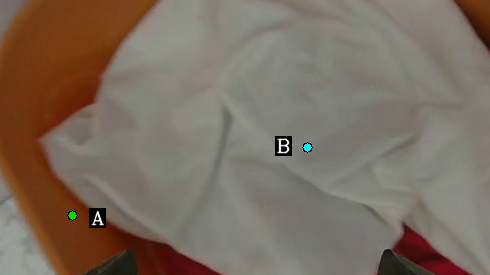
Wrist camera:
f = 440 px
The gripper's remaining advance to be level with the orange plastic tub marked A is 3.3 inches.
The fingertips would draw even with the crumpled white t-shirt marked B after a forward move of 4.5 inches.
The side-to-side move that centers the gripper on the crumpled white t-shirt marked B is 1.2 inches to the right.
